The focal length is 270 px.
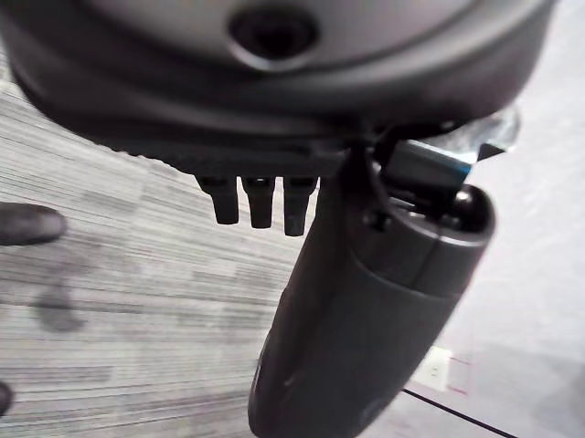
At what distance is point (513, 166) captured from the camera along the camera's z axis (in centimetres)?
59.2

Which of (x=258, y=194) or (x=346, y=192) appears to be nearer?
(x=346, y=192)

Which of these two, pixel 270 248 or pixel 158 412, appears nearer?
pixel 158 412

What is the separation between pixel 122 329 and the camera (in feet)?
1.84

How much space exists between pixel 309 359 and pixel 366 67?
0.07m

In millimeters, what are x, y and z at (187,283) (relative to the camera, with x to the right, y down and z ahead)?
(-251, 125, 648)

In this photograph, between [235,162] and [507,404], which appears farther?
[507,404]

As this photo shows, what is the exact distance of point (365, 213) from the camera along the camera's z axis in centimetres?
5.4

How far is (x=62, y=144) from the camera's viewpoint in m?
0.50

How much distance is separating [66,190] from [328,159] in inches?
24.26

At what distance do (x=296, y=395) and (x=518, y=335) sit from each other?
0.63 meters

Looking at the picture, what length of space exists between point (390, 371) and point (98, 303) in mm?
630

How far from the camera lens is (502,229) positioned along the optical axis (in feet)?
1.91

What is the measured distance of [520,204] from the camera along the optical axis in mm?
566

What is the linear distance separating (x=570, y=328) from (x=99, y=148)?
0.92m

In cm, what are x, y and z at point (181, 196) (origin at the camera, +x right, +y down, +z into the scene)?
(-26.1, -7.9, 63.5)

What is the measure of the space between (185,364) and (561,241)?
0.82 m

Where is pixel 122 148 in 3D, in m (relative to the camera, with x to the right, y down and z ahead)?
(-0.039, -0.019, 0.062)

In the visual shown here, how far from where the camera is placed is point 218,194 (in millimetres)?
151

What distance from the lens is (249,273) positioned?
75.6cm

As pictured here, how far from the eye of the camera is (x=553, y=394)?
462 mm

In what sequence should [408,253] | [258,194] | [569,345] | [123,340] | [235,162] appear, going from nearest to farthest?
1. [408,253]
2. [235,162]
3. [258,194]
4. [569,345]
5. [123,340]

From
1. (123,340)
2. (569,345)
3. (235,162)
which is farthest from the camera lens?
(123,340)
